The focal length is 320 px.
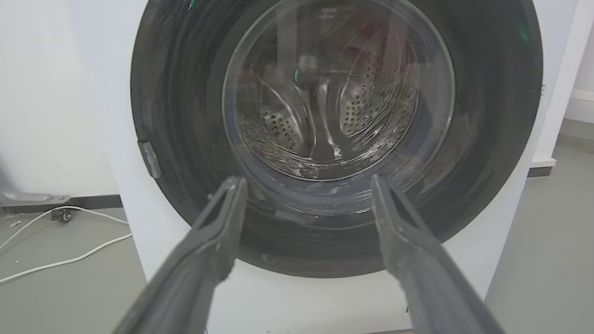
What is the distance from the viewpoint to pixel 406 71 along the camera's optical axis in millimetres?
432

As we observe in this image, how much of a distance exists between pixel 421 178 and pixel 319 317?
0.320 m

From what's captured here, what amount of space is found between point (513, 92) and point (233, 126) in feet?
1.175

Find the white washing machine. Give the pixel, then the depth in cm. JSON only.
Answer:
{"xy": [304, 311], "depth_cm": 57.5}

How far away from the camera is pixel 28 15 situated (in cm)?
85.0

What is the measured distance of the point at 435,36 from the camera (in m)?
0.377

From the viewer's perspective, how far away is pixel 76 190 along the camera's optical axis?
1.093 metres

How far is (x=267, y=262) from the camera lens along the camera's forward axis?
18.84 inches

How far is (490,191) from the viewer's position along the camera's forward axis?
432mm

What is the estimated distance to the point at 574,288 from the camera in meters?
0.713

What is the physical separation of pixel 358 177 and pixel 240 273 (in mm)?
245

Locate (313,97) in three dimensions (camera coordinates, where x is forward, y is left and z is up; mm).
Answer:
(455, -23, 100)

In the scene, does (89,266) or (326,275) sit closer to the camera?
(326,275)

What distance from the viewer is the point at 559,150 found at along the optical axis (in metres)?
1.379

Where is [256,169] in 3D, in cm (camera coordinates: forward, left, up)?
(47.4, 6.0, -0.3)

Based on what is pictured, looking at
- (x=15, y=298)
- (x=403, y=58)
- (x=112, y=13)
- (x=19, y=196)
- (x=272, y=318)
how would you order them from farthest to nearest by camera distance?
(x=19, y=196), (x=15, y=298), (x=272, y=318), (x=403, y=58), (x=112, y=13)

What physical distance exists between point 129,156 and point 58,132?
0.780 m

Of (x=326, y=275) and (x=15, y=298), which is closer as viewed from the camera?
(x=326, y=275)
